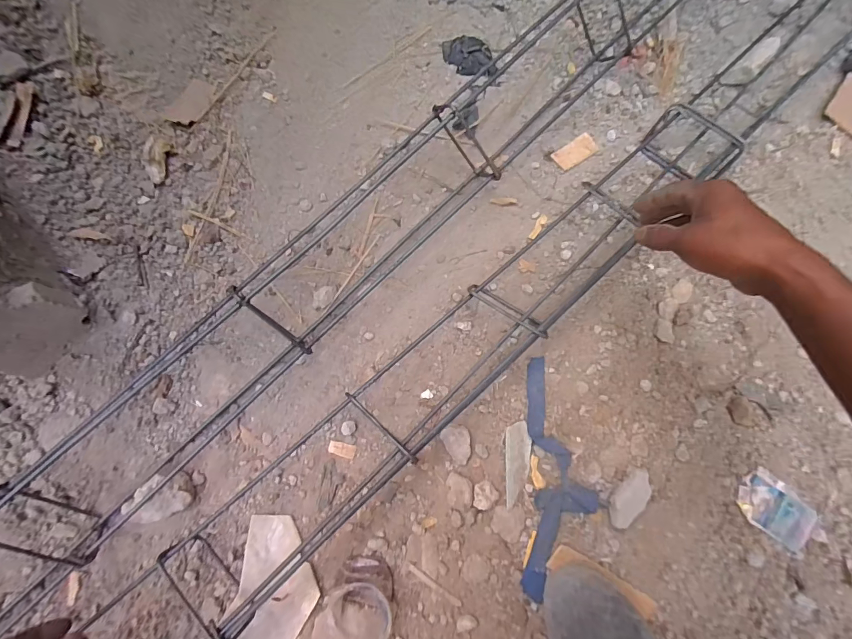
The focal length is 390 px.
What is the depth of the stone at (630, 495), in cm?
48.5
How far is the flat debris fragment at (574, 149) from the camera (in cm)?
60.7
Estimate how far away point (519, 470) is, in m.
0.50
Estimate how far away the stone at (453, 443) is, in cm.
51.5
